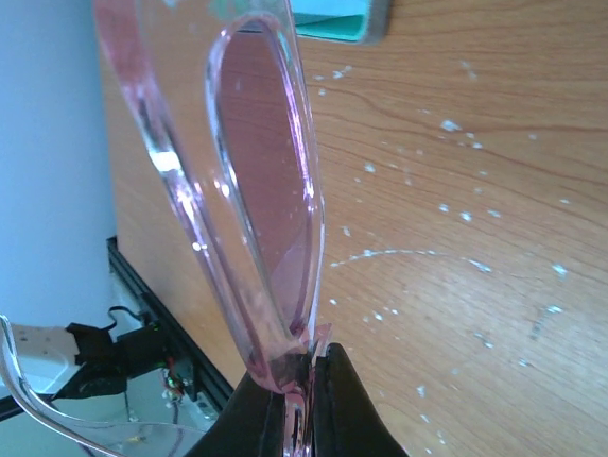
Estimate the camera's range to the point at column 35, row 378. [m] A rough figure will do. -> 0.45 m
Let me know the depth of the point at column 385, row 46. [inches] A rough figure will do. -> 8 in
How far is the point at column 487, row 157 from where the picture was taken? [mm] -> 185 mm
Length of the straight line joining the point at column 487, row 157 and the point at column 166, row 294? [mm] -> 515 mm
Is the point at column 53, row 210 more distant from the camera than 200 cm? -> no
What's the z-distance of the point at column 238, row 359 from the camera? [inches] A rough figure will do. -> 18 in
